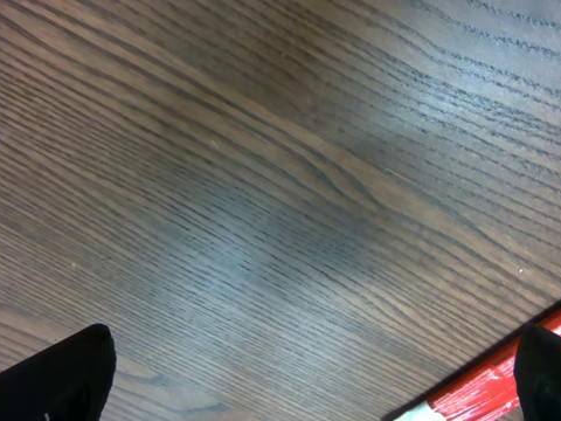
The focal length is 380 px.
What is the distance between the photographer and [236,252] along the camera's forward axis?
7.24 inches

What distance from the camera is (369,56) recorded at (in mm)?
144

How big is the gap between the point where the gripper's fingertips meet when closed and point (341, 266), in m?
0.086

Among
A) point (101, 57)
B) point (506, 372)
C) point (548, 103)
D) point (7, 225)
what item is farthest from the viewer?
point (7, 225)

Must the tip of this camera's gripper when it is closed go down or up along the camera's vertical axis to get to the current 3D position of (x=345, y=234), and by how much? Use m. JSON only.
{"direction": "up", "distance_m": 0.023}

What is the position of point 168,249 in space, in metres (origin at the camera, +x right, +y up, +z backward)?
(-0.054, -0.019, -0.189)

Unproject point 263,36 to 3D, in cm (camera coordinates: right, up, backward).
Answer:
(-0.6, 6.7, -14.8)

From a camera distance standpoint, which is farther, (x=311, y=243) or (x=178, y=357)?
(x=178, y=357)

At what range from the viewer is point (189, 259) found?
189mm

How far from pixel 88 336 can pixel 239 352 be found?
12.7 centimetres

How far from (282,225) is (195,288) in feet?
0.190

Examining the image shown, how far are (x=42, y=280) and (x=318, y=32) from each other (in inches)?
7.31

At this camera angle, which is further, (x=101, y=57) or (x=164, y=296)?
(x=164, y=296)

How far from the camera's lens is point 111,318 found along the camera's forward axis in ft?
0.691

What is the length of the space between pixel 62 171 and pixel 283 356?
0.464 ft

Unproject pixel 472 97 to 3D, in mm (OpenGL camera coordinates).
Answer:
(76, 44, -143)

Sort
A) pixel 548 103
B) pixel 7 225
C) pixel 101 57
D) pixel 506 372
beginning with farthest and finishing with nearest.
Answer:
pixel 7 225 > pixel 101 57 > pixel 548 103 > pixel 506 372

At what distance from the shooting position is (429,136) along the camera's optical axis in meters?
0.151

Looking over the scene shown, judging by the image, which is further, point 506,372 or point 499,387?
point 499,387

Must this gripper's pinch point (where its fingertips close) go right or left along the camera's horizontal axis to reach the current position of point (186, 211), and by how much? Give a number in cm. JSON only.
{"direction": "left", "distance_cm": 5.0}

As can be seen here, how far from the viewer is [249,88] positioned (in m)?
0.156

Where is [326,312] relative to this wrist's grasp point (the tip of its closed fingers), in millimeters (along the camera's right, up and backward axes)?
(17, -17, -94)

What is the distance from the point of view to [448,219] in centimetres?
16.2

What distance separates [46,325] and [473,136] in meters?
0.239

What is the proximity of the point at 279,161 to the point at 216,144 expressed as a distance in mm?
28

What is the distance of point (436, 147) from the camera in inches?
5.99

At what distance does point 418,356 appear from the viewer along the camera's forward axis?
0.621 ft
